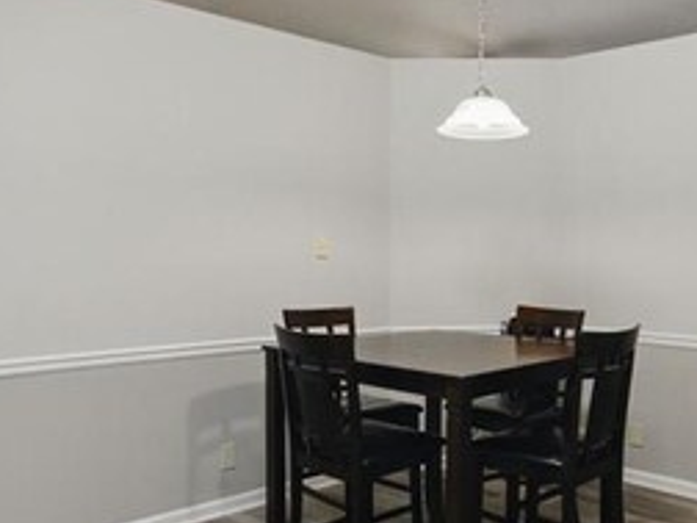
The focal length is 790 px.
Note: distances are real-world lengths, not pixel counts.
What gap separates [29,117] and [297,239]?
1418 millimetres

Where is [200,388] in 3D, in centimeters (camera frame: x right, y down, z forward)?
(-68, 59, 373)

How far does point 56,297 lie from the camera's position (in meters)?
3.26

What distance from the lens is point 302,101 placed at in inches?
159

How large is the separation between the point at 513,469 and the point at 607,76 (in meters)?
2.49

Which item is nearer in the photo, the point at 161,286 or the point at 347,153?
the point at 161,286

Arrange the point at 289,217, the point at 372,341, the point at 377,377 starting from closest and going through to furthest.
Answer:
the point at 377,377 → the point at 372,341 → the point at 289,217

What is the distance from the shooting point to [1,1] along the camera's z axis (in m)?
3.07

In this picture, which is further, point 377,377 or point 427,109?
point 427,109

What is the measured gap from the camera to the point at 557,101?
4429 millimetres

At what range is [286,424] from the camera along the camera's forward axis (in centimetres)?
325

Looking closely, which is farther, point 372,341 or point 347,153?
point 347,153

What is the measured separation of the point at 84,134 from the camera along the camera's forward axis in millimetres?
3304

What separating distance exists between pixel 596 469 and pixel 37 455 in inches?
85.5

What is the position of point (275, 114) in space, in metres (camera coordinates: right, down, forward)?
(-0.35, -0.73, 3.93)

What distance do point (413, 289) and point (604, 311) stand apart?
107 centimetres

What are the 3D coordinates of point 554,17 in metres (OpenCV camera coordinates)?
(1.34, -1.58, 5.00)

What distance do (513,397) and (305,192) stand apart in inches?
57.7

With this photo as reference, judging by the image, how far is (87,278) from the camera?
3347 mm

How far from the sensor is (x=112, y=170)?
133 inches

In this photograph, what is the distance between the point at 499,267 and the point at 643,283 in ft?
2.66

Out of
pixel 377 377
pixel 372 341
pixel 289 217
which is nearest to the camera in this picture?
pixel 377 377

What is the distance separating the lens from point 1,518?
3.14 metres
